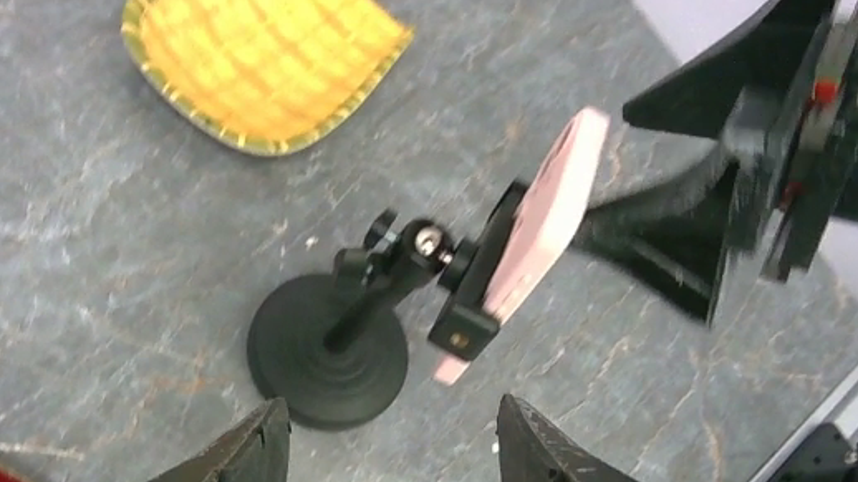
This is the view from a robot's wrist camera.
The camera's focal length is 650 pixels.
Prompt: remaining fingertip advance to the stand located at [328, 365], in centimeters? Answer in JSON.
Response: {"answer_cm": 17.9}

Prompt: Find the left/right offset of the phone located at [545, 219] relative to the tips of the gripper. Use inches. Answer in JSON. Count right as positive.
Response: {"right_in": 2.1}

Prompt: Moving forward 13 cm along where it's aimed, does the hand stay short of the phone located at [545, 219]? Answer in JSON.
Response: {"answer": false}

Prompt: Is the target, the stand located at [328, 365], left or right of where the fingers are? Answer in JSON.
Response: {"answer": "left"}

